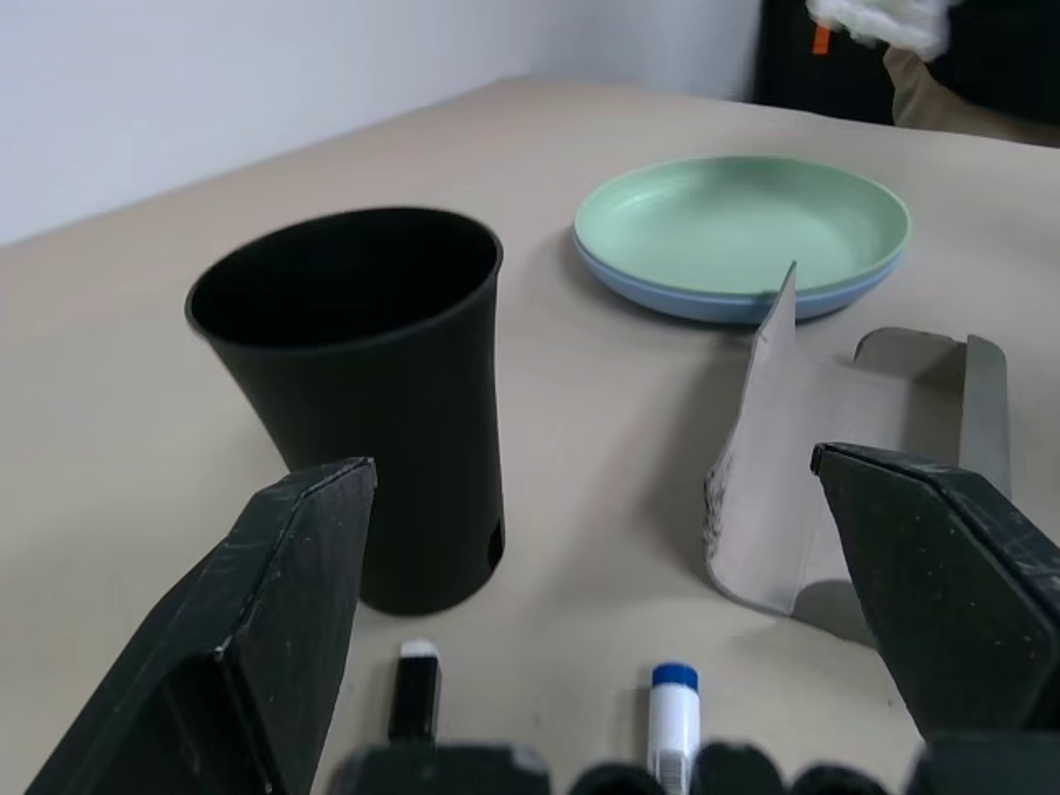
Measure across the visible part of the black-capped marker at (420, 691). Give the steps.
True span ≈ 1.2 cm
Edge pixels: (395, 689), (439, 693)
Apparent span = sqrt((439 - 395)^2 + (693 - 689)^2) = 44 px
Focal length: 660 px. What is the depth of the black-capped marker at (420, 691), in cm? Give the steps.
Depth = focal length * true span / apparent span = 660 * 1.2 / 44 = 18.0 cm
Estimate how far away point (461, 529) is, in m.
0.19
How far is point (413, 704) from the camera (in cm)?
17.6
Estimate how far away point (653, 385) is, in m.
0.29
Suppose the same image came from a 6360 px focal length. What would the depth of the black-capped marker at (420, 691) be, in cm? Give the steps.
Depth = focal length * true span / apparent span = 6360 * 1.2 / 44 = 173.5 cm
